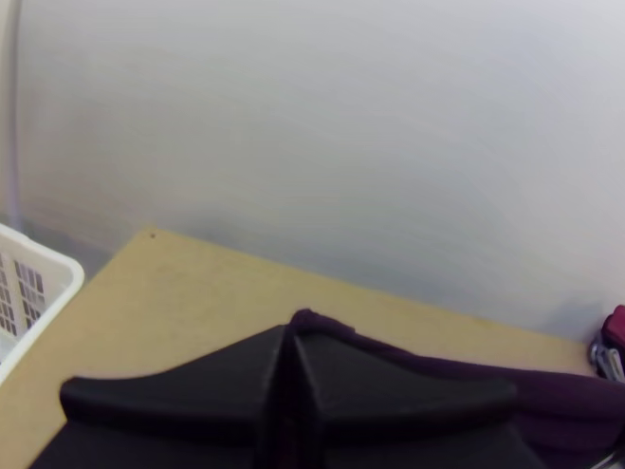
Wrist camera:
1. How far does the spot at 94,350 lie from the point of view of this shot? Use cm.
26.4 cm.
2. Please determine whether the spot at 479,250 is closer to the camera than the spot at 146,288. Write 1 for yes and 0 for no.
0
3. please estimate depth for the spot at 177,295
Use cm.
37.5 cm.
